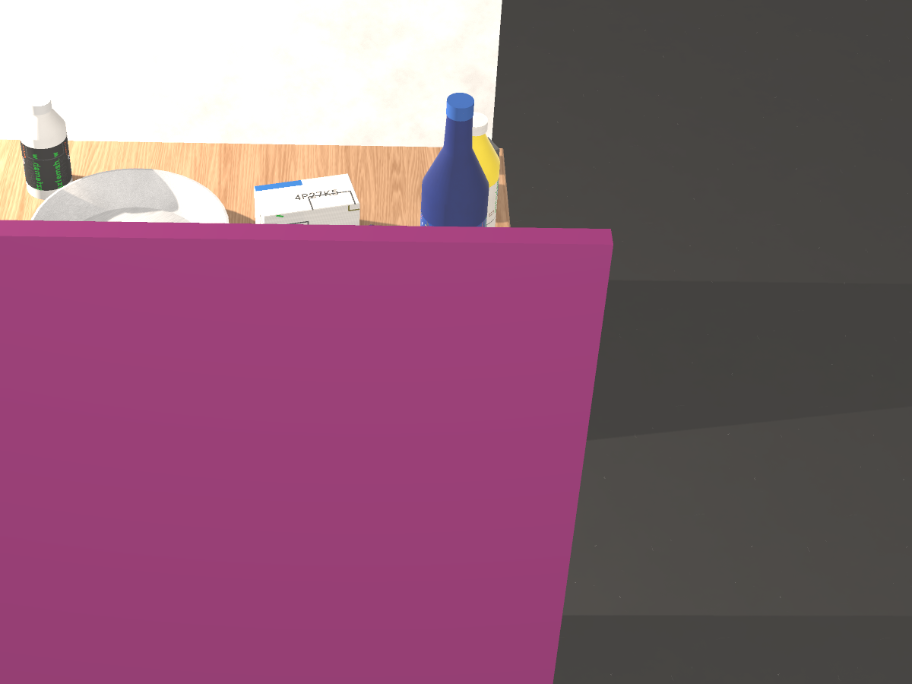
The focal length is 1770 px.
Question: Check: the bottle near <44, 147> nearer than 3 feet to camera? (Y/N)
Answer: N

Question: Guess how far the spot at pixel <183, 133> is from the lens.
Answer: 8.8 feet

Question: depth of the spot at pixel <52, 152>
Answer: 7.2 feet

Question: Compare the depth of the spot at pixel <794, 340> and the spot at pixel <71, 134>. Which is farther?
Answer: the spot at pixel <794, 340>

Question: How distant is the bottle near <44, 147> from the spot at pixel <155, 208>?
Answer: 0.5 feet

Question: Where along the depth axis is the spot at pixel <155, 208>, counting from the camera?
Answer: 7.3 feet

